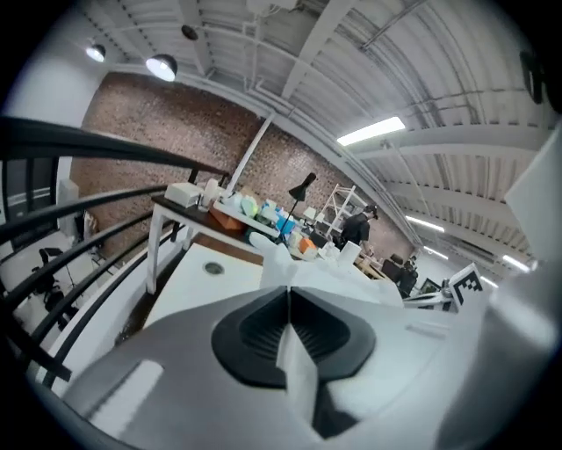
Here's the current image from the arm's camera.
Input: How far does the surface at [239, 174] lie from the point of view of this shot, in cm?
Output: About 245.0 cm.
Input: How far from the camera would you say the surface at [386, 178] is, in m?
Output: About 3.106 m.
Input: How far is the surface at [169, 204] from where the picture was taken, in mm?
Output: About 548 mm.
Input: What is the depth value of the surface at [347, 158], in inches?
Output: About 109.7 in.
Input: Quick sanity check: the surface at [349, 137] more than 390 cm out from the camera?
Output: No.
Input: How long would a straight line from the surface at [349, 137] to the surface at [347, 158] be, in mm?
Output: About 1187 mm.
